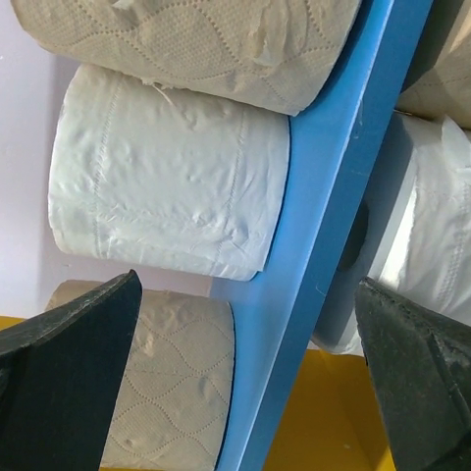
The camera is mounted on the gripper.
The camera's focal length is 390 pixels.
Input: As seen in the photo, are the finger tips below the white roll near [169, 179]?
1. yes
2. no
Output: 1. yes
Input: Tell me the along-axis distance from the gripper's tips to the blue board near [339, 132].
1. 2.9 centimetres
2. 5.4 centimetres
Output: 1. 2.9 centimetres
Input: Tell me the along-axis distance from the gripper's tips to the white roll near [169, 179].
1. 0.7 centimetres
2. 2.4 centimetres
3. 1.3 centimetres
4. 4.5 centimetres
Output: 4. 4.5 centimetres
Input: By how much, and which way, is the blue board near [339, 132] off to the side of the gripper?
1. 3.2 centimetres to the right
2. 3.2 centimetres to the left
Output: 1. 3.2 centimetres to the right
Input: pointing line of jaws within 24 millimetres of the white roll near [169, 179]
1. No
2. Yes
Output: 1. No
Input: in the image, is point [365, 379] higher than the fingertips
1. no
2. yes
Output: 1. no
